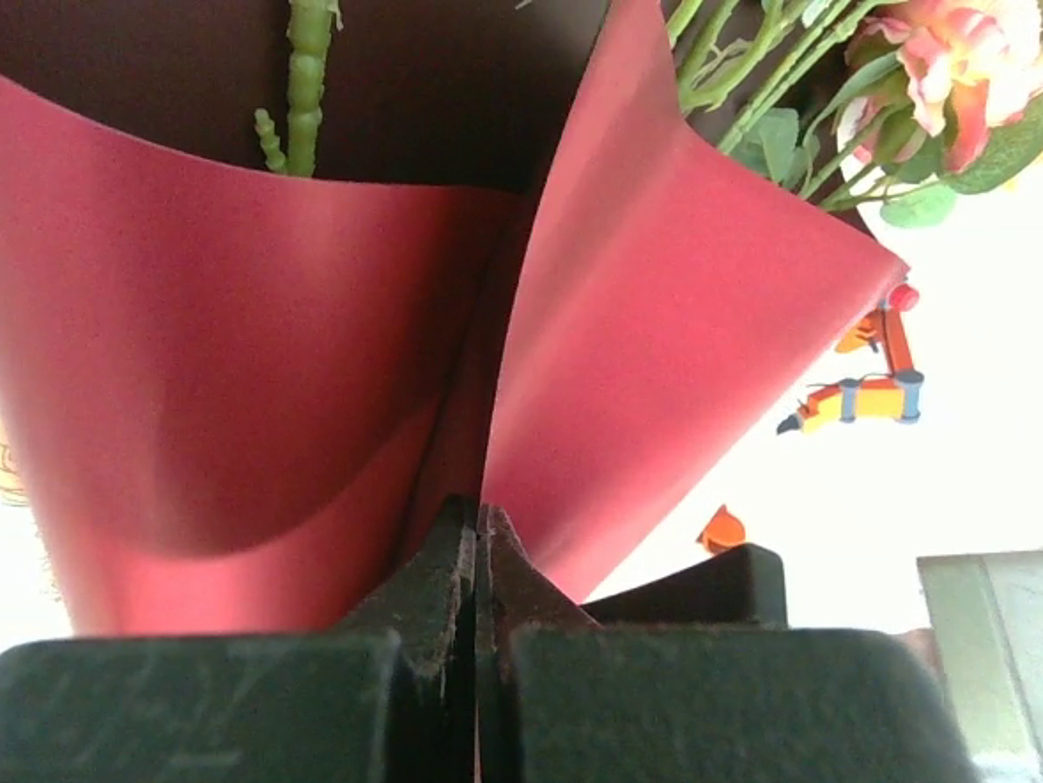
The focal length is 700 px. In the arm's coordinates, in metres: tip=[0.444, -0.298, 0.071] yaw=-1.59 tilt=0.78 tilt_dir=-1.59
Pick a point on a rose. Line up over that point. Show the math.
Rose: pixel (969, 57)
Where the gripper would land: (428, 473)
Offset right in the image ≈ 0.243 m
Offset up in the image ≈ 0.024 m
Image right, in the arm's axes = (cos(yaw), sin(yaw)) = (cos(-1.59), sin(-1.59)) = (-0.019, -1.000)
Image up, in the arm's axes = (-sin(yaw), cos(yaw)) = (1.000, -0.019)
Move = offset right * image right + offset up * image up = 0.243 * (-0.019, -1.000) + 0.024 * (1.000, -0.019) = (0.019, -0.243) m
Goal = tip + move = (0.444, -0.298) + (0.019, -0.243) = (0.463, -0.541) m
Distance to move = sqrt(0.019^2 + (-0.243)^2) = 0.244 m
Lined up before the move (within 0.02 m)? 0.244 >= 0.02, so no
